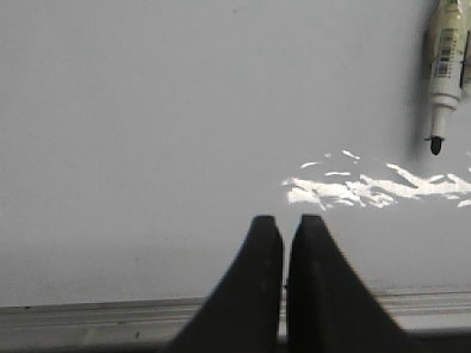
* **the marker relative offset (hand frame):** 0.08 metres right, 0.01 metres up and 0.17 metres forward
